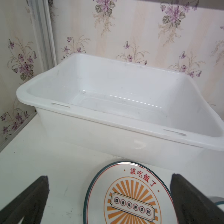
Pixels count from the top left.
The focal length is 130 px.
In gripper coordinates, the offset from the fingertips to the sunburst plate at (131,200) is 4.6 centimetres right, 17.9 centimetres down and 9.0 centimetres forward.
